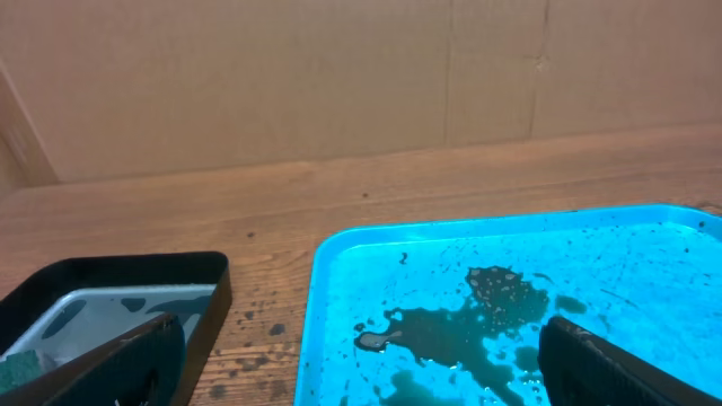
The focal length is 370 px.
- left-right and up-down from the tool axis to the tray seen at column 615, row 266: right by 234 mm and down by 127 mm
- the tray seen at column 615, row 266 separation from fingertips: 336 mm
